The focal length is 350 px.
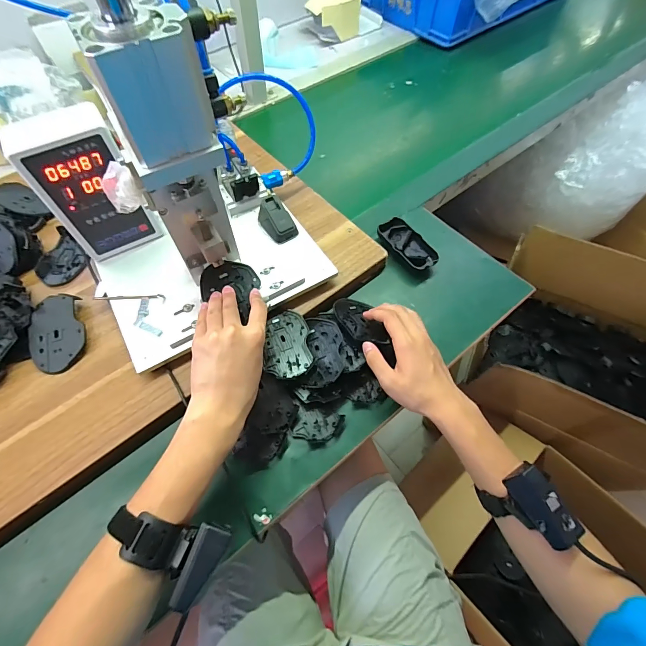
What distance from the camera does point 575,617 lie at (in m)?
0.341

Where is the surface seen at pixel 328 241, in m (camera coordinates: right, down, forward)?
(0.009, -0.132, 0.573)

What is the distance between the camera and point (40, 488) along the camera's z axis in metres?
0.400

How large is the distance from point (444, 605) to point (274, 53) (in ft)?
3.902

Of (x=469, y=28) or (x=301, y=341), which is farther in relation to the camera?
(x=469, y=28)

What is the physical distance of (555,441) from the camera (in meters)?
0.824

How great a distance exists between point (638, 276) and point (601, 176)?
12.06 inches

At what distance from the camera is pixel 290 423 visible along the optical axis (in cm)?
45.4

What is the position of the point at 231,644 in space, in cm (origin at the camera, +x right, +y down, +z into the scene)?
(-12.0, 41.9, 45.5)

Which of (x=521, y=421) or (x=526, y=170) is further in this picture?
(x=526, y=170)

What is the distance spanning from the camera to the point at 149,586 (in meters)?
0.289

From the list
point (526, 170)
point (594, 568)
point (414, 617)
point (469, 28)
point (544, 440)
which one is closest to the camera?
point (594, 568)

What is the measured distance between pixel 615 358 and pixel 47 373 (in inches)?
49.05

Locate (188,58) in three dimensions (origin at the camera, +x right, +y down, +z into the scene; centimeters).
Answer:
(-9.1, -17.9, 23.8)

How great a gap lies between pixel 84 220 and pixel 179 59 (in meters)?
0.329

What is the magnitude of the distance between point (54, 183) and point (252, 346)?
0.318 meters

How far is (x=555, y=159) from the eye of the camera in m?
0.985

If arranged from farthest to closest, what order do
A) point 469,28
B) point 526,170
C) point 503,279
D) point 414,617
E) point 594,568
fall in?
point 526,170, point 469,28, point 503,279, point 414,617, point 594,568

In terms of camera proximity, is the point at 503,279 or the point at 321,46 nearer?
the point at 503,279

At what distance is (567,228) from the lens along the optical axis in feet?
3.638

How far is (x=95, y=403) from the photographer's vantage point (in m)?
0.442

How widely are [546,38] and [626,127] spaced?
447mm

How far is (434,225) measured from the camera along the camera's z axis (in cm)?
60.6
